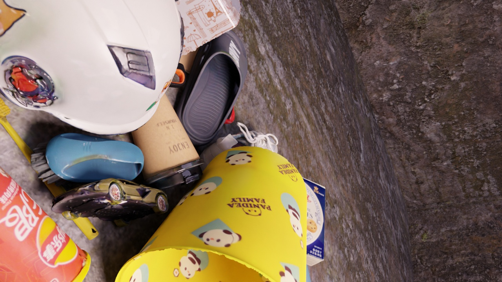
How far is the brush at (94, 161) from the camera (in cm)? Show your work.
Edges: (30, 159), (144, 157)
Real span across the line of sight ≈ 13.2 cm
Span in pixels = √((144 − 30)² + (159 − 157)²) = 114 px
Focal length ≈ 360 px
Depth = focal length × real span / span in pixels = 360 × 13.2 / 114 = 41.7 cm
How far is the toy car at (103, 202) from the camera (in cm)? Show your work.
Edges: (53, 198), (168, 203)
Real span across the line of sight ≈ 13.5 cm
Span in pixels = √((168 − 53)² + (203 − 198)²) = 115 px
Depth = focal length × real span / span in pixels = 360 × 13.5 / 115 = 42.3 cm
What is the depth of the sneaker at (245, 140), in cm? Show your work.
Edges: (200, 156), (277, 138)
Real span across the line of sight ≈ 15.7 cm
Span in pixels = √((277 − 200)² + (156 − 138)²) = 79 px
Depth = focal length × real span / span in pixels = 360 × 15.7 / 79 = 71.5 cm
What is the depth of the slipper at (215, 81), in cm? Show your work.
Edges: (235, 33), (189, 137)
Real span across the line of sight ≈ 21.1 cm
Span in pixels = √((235 − 189)² + (137 − 33)²) = 114 px
Depth = focal length × real span / span in pixels = 360 × 21.1 / 114 = 66.6 cm
